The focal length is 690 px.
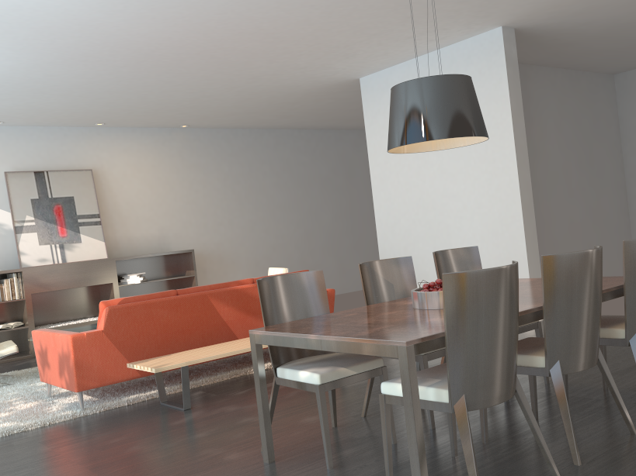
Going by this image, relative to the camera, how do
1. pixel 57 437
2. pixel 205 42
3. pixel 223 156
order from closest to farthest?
pixel 57 437, pixel 205 42, pixel 223 156

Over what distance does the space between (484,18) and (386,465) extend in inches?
202

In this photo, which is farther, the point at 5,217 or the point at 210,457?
the point at 5,217

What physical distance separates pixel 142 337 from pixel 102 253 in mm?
4744

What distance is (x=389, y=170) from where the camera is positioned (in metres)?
8.72

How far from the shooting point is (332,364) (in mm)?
3675

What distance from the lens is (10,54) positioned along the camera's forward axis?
6382mm

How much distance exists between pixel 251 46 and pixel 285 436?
13.9ft

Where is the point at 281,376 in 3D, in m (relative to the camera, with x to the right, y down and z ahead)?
(-0.20, 0.75, 3.75)

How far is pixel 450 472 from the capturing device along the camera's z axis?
3224mm

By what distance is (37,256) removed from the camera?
937cm

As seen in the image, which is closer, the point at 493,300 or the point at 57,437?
the point at 493,300

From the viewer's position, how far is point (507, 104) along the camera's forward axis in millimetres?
7257

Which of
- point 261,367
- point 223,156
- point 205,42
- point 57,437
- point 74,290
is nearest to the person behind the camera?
point 261,367

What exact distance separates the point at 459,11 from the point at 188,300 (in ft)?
12.2

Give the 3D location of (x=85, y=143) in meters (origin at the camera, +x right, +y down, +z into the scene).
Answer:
(-3.45, -1.41, 10.23)

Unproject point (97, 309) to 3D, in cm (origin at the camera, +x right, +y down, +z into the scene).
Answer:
(-303, 99, 950)

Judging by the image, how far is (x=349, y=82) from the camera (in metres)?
9.17

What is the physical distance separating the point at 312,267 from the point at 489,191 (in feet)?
18.5

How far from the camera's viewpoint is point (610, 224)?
10.3 m

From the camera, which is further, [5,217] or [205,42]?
[5,217]

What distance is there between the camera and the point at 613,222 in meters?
10.4

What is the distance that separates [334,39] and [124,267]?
5.13 metres
